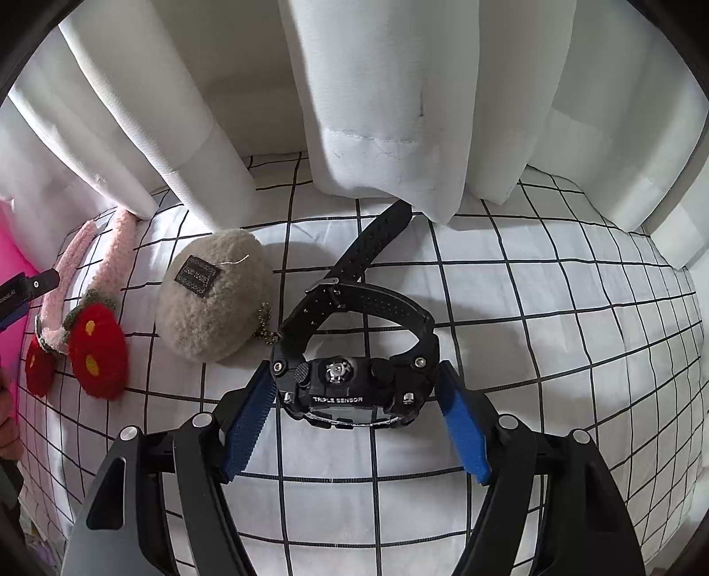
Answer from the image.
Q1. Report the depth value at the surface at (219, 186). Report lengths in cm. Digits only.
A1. 14.2

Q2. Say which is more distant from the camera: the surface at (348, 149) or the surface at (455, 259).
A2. surface at (455, 259)

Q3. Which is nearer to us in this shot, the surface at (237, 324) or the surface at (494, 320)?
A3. surface at (237, 324)

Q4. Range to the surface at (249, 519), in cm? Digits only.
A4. 10.3

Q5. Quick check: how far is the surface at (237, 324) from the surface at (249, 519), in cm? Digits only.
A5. 10.6

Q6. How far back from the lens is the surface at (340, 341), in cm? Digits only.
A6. 14.2

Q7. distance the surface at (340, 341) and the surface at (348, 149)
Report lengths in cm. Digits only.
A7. 9.8

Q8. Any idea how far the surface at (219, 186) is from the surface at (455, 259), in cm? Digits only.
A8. 15.3

